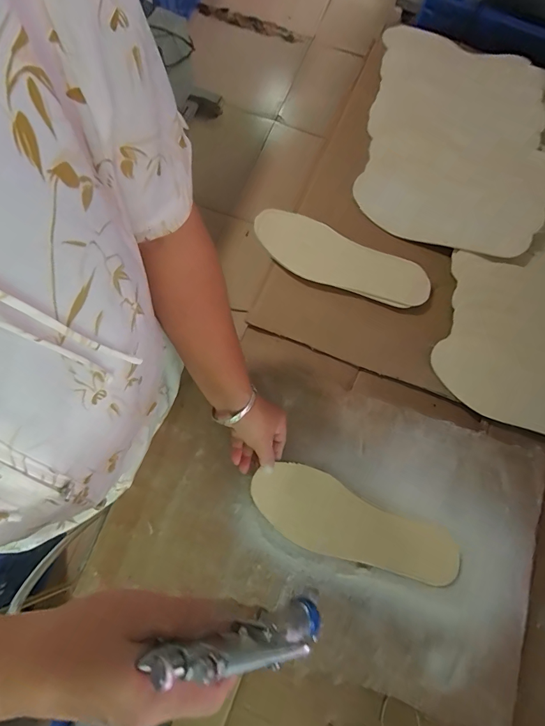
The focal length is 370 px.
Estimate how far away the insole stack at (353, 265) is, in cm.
60.8
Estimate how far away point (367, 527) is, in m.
0.493
